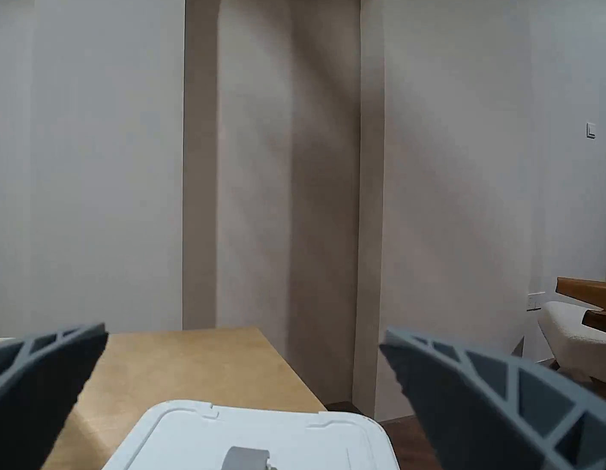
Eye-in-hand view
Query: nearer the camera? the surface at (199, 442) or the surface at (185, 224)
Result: The surface at (199, 442)
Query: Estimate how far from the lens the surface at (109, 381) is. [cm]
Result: 43 cm
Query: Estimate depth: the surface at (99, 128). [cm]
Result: 125 cm
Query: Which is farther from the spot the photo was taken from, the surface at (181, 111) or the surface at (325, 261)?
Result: The surface at (325, 261)
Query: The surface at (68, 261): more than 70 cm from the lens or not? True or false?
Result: True
